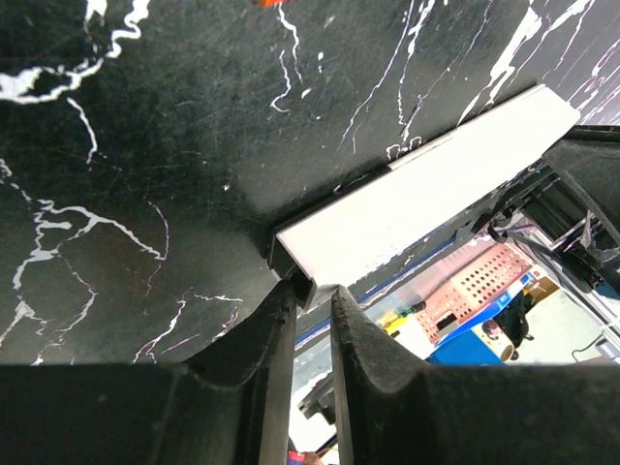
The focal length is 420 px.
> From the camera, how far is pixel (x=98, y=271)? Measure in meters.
0.098 metres
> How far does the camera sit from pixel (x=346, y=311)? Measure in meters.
0.108 metres
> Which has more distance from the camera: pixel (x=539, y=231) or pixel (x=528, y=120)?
pixel (x=539, y=231)
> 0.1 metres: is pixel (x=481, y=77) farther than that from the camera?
yes
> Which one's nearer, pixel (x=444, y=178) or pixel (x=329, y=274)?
pixel (x=329, y=274)
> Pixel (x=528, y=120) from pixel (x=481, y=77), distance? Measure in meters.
0.045 metres
